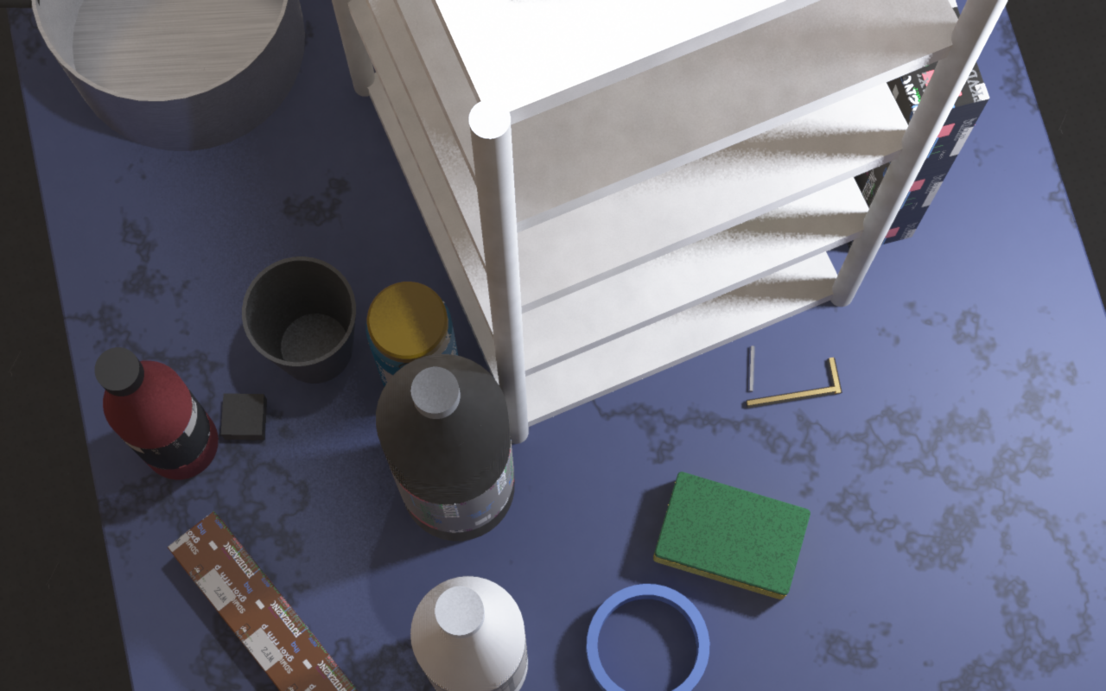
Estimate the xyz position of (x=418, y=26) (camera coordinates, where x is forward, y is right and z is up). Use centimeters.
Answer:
(109.4, -7.4, 17.7)

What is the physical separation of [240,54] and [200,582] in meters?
0.44

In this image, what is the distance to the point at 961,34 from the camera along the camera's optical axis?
1.07 meters

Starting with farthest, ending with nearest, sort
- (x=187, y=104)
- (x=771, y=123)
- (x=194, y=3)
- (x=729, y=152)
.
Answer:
1. (x=194, y=3)
2. (x=187, y=104)
3. (x=729, y=152)
4. (x=771, y=123)

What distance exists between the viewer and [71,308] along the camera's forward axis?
157.3 centimetres

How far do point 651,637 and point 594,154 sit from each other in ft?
1.78

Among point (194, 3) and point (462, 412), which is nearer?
point (462, 412)

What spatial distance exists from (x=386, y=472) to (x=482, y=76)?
2.201ft

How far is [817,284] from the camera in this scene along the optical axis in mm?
1559

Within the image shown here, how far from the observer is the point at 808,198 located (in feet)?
4.62

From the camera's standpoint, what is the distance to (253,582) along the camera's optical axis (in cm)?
147.9

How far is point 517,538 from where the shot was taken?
152.5cm

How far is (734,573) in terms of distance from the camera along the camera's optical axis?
1488 millimetres

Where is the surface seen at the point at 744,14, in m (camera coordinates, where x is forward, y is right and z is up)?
(0.921, 0.089, 0.154)

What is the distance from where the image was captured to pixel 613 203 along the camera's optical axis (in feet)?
4.06

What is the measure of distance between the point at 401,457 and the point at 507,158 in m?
0.40

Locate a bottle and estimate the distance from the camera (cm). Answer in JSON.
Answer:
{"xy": [448, 445], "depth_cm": 127.2}

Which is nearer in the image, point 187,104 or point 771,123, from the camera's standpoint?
point 771,123
